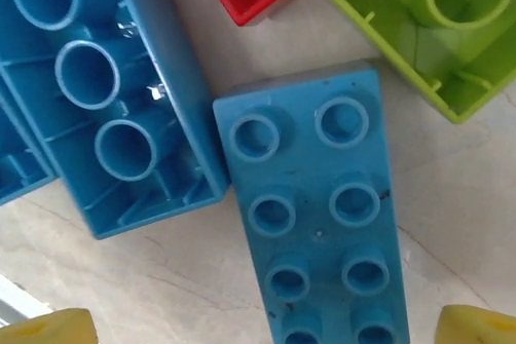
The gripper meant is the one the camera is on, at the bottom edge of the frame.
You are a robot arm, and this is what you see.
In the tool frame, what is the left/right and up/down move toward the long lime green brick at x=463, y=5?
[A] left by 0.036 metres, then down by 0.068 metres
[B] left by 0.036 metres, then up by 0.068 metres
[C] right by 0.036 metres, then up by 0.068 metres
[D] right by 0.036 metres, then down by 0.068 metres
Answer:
[C]
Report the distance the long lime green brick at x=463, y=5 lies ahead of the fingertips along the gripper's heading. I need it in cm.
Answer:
1.1 centimetres
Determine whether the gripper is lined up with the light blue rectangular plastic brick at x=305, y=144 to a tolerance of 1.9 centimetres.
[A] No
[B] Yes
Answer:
[A]
